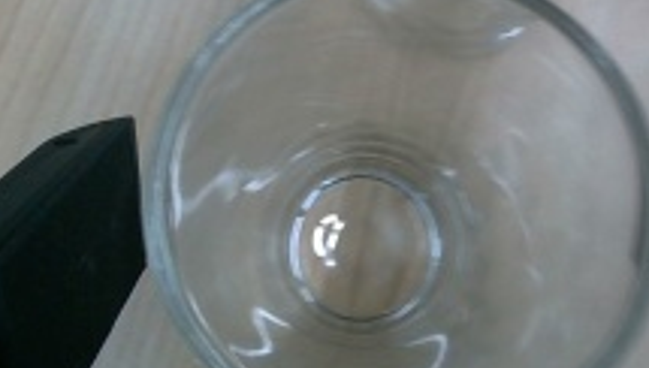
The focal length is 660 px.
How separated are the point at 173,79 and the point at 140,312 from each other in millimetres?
68

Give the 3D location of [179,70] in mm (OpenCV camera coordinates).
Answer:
(-44, -34, 197)

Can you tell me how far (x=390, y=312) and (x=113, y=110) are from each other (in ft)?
0.328

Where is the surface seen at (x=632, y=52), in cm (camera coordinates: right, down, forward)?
(9.3, -4.0, 19.4)

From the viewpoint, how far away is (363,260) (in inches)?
7.17

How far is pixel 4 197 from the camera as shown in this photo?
78 mm

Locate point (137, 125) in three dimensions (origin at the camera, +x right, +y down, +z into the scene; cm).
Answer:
(-5.5, -1.8, 19.5)

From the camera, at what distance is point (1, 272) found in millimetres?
67

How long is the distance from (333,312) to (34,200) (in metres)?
0.115

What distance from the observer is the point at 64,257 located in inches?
3.15

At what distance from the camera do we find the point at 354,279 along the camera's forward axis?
0.595 feet

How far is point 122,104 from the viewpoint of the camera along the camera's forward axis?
196mm

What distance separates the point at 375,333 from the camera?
0.176 m

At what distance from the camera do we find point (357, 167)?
0.592 feet

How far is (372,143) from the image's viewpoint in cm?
17.3
